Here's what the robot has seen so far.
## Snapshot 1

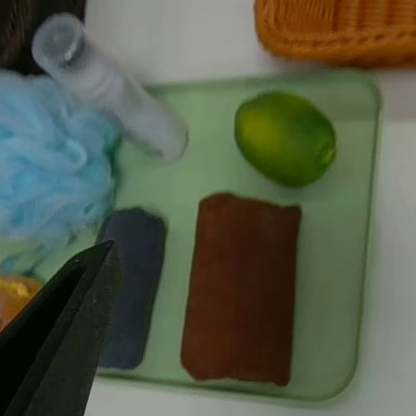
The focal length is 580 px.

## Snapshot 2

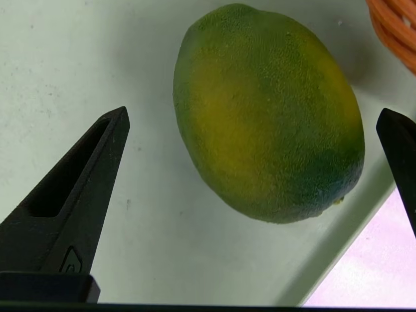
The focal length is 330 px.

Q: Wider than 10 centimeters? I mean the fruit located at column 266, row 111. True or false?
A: false
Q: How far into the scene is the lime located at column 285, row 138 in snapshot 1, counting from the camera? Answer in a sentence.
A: The distance from the camera to the lime located at column 285, row 138 in snapshot 1 comes out to 40.7 centimeters.
